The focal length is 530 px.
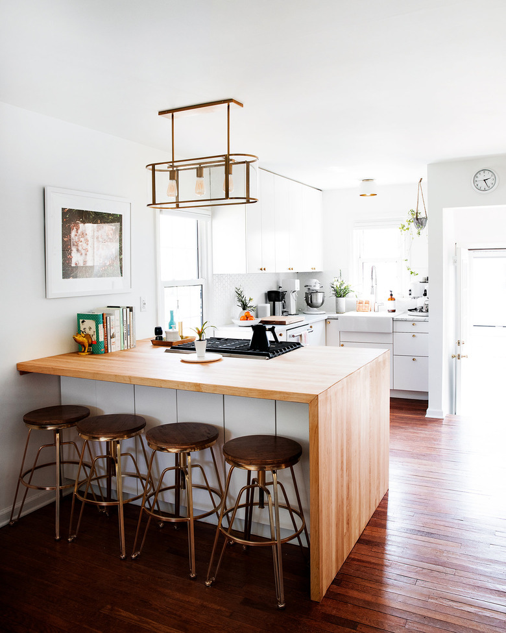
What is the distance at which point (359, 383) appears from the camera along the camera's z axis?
2.89 meters

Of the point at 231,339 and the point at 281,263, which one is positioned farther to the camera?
the point at 281,263

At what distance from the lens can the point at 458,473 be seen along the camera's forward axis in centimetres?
378

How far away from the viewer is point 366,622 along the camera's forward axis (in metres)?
2.19

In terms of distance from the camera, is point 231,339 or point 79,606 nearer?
point 79,606

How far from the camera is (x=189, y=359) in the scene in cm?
322

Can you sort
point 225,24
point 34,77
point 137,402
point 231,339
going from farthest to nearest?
point 231,339
point 137,402
point 34,77
point 225,24

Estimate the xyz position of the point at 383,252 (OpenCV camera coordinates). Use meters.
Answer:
(1.67, -0.83, 6.78)

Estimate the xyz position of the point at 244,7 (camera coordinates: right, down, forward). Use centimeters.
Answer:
(-3, -117, 200)

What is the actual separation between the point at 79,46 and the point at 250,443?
1.99 metres

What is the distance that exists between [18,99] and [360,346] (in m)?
4.43

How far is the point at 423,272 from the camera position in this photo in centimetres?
651

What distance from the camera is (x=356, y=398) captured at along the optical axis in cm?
283

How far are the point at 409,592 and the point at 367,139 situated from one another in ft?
10.4

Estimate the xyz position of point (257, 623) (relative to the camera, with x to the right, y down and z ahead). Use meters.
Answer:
(0.02, 1.28, 2.20)

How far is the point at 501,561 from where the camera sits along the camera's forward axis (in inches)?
104

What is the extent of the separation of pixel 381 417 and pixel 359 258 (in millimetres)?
3881

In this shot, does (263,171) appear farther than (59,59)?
Yes

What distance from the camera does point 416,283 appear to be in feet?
20.9

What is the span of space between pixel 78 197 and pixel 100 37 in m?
1.46

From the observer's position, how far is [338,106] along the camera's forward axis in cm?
328

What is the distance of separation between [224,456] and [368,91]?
2215mm

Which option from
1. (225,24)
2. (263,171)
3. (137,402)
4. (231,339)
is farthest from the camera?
(263,171)
